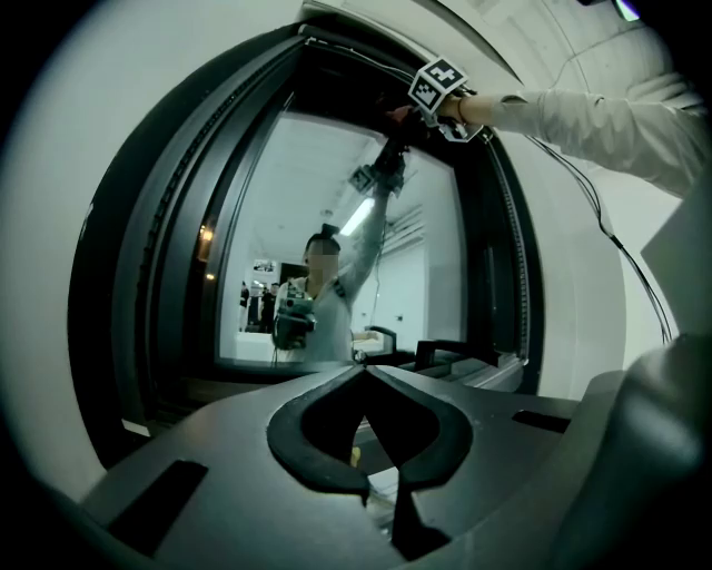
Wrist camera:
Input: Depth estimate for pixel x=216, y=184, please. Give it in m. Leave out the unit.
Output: 0.167
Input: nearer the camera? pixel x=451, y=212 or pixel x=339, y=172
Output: pixel x=451, y=212
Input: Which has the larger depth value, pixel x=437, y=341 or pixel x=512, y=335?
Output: pixel x=512, y=335
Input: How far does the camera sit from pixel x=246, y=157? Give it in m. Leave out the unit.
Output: 0.232
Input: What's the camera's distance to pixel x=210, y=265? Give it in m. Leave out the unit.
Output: 0.203
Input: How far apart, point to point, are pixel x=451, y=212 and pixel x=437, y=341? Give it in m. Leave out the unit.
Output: 0.572
